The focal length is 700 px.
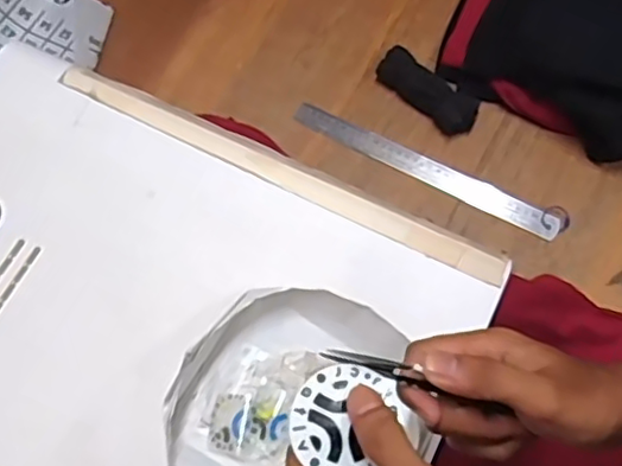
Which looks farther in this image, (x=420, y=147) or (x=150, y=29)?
(x=150, y=29)

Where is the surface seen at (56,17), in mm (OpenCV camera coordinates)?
(-305, -265, 899)

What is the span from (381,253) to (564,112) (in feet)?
1.063

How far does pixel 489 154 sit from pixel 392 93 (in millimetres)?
139

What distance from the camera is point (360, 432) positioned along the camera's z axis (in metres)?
0.345

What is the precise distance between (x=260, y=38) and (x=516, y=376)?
0.616m

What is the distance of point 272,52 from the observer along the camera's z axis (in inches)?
33.48

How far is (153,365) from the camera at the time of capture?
1.904ft

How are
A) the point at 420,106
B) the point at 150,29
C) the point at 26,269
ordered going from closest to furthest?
the point at 26,269
the point at 420,106
the point at 150,29

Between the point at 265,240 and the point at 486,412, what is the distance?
0.269 metres

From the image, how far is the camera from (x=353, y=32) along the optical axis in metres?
0.854

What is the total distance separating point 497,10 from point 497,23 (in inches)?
0.68

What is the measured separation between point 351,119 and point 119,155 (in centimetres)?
30.1

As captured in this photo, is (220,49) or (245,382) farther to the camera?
(220,49)

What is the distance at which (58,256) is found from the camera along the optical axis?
611 mm

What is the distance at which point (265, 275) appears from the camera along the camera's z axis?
1.934 feet

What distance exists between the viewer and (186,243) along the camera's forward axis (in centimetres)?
60.2

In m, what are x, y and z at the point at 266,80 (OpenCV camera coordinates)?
(-0.050, -0.182, 0.841)

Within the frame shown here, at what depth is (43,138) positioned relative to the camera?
63.8 centimetres

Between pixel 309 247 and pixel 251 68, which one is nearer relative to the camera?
pixel 309 247

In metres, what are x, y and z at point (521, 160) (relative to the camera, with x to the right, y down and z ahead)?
(0.241, -0.083, 0.772)

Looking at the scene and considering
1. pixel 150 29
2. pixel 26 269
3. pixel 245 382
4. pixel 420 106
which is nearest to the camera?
pixel 245 382

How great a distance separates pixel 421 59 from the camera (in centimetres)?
84.5
